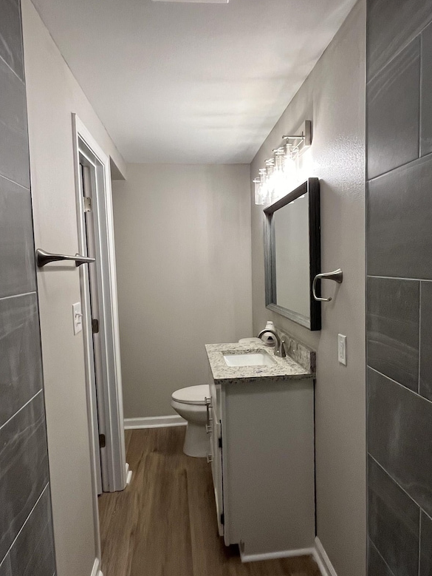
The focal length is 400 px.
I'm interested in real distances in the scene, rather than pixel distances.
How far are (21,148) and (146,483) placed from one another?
224cm

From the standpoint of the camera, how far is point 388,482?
117cm

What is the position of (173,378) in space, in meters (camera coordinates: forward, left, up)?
(3.50, 0.38, -0.80)

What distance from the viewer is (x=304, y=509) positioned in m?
1.92

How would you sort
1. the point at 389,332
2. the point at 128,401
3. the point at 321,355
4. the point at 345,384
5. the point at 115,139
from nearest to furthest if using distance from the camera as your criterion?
the point at 389,332 → the point at 345,384 → the point at 321,355 → the point at 115,139 → the point at 128,401

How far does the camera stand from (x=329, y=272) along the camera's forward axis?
168cm

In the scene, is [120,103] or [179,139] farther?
[179,139]

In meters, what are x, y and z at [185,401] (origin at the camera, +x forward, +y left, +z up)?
(2.84, 0.22, -0.81)

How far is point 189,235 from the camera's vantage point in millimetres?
3444

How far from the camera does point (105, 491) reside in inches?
99.7

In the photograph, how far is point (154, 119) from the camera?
7.70ft

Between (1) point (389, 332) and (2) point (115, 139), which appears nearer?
(1) point (389, 332)

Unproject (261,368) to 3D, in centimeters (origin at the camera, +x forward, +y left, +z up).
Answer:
(198, -23, -41)

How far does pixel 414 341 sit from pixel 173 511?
1895 millimetres

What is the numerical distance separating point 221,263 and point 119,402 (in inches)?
58.1

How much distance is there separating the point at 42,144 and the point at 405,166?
112cm

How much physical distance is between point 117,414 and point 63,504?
3.83 ft

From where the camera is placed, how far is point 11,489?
3.27 feet

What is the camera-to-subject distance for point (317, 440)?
188 cm

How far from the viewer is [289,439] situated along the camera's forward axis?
191 cm

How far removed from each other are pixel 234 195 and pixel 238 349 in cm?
151

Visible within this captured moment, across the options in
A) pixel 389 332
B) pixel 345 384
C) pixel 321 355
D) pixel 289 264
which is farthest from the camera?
pixel 289 264
